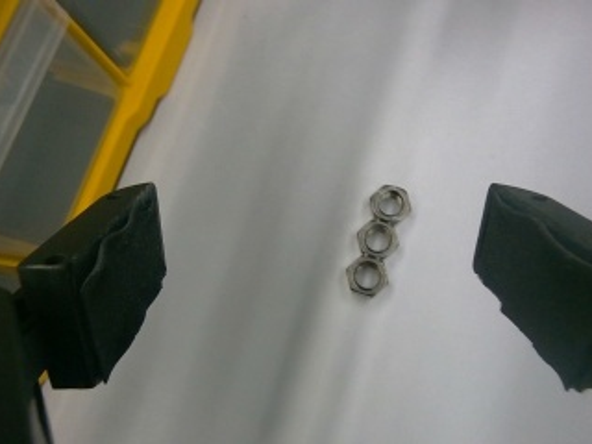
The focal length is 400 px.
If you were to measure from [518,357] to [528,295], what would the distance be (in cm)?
15.0

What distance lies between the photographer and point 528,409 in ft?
0.653

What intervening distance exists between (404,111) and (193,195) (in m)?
0.140

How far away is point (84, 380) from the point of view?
71 millimetres

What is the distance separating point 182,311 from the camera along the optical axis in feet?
0.765

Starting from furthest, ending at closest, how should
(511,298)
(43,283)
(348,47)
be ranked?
(348,47)
(511,298)
(43,283)

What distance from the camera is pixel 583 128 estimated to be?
0.229 meters

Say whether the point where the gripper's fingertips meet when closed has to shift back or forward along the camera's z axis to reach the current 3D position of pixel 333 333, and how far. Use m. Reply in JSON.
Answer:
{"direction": "forward", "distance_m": 0.107}

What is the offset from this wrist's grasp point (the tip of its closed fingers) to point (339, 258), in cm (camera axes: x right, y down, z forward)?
(1.6, 1.4, 11.6)

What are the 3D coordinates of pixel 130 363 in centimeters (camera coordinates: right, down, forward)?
(-9.6, 8.2, 22.9)

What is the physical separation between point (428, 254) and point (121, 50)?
0.213 metres

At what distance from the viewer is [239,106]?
0.857 ft

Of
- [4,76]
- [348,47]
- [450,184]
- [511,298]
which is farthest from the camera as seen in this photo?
[348,47]

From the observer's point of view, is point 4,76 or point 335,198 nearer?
point 4,76

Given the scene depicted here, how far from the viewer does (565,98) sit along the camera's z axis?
23.4 cm

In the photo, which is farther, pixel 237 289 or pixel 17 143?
pixel 237 289

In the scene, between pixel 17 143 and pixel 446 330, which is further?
pixel 446 330

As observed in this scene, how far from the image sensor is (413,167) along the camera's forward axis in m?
0.236

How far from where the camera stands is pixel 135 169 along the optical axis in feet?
0.851

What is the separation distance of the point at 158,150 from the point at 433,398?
219 mm

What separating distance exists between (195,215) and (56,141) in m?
0.084

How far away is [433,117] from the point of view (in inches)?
9.52

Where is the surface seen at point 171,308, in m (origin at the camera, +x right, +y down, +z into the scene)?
(-0.074, 0.051, 0.235)

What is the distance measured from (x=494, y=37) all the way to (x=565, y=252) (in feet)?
0.740

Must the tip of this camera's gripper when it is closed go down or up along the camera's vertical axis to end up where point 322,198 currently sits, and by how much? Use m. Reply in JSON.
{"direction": "up", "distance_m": 0.020}

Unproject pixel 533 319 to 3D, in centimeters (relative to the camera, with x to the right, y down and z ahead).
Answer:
(4.8, 2.0, 8.1)

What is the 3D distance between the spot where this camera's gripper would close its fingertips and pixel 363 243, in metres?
0.117
